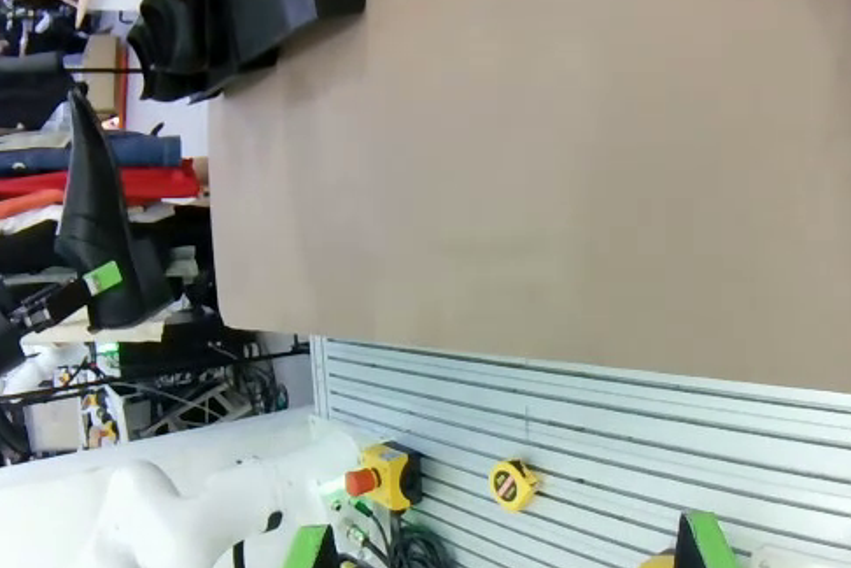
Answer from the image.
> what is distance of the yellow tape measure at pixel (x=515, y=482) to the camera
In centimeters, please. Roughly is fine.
Somewhere near 74 cm.
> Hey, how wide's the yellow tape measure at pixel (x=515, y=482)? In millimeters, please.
Around 58 mm, I'd say.
